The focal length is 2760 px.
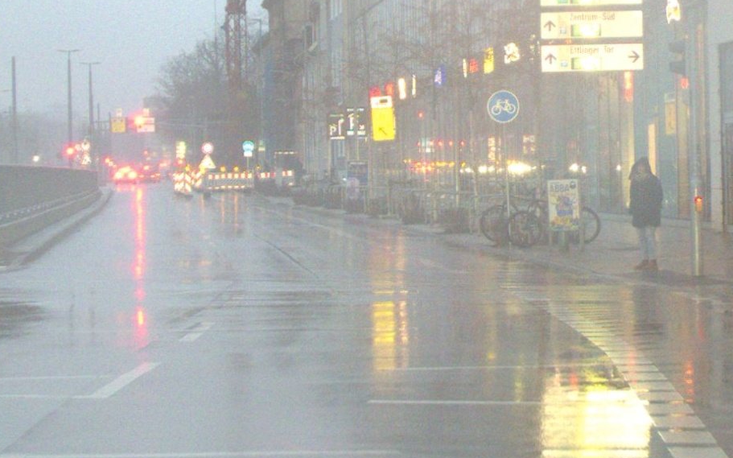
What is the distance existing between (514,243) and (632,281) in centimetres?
212

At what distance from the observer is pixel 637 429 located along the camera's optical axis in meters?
47.4

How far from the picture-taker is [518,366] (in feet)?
171

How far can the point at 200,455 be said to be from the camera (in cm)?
1316

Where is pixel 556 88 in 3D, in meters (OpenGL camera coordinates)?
(3.59, 2.64, -52.17)

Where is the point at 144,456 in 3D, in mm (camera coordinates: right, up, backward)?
(-1042, -1059, -12965)

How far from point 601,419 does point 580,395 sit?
547 mm

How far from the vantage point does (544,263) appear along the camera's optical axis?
4737cm

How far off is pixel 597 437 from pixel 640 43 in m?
6.77

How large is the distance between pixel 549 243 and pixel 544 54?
10.6ft

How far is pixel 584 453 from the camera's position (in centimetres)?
4748

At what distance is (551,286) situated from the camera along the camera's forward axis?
47.4 m

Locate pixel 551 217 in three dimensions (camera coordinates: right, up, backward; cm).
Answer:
(319, 19, -4738)

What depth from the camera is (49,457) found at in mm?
12868

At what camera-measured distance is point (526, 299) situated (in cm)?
4744

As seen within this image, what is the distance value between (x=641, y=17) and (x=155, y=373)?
1199 inches

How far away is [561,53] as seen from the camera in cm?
4707

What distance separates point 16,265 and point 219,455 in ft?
79.5
